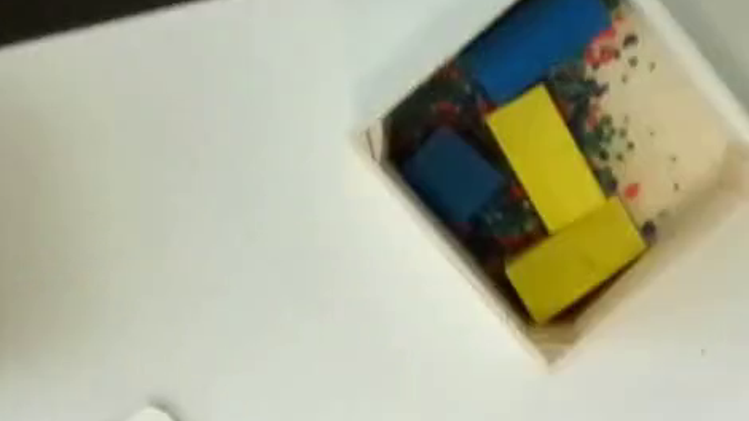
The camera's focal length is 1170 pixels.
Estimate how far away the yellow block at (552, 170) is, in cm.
49.8
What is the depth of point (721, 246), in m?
0.534
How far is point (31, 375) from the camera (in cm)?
54.7
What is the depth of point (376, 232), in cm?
53.3
